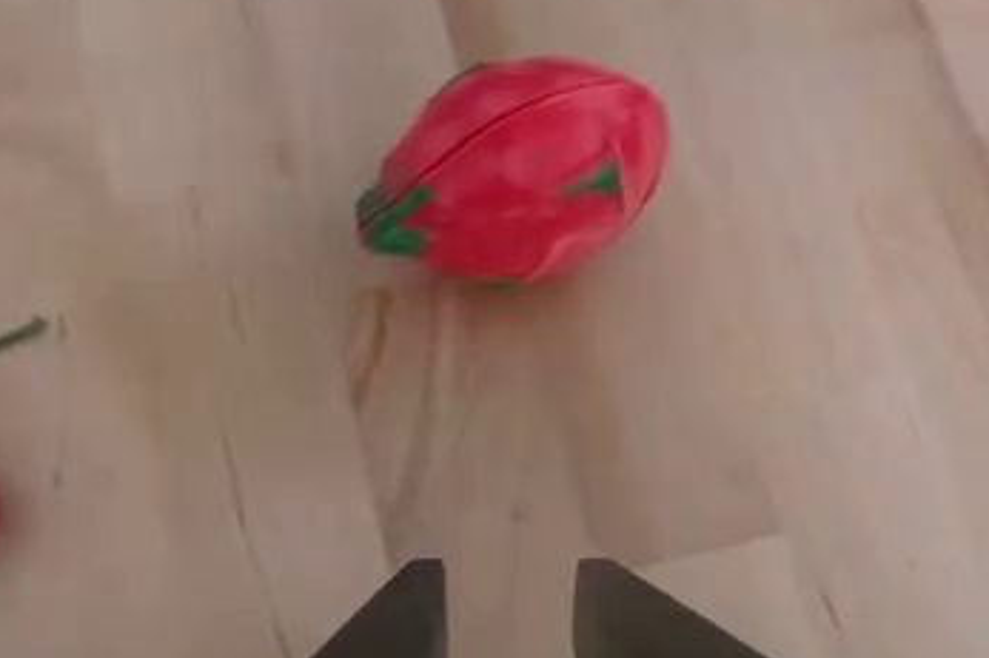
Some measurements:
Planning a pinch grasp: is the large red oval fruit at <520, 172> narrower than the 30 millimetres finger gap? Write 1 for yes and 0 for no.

0

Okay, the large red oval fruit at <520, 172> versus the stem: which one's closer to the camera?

the large red oval fruit

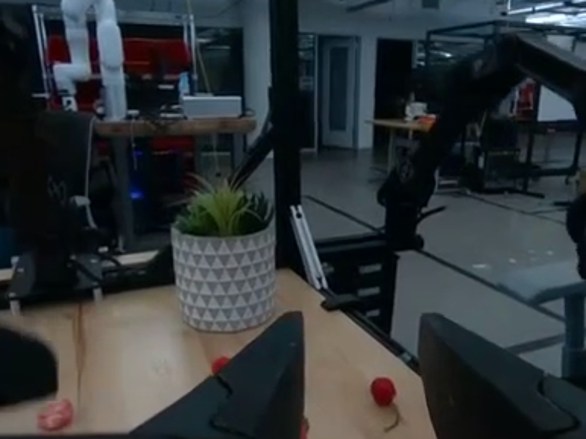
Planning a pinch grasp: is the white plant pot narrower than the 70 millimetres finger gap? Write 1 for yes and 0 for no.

0

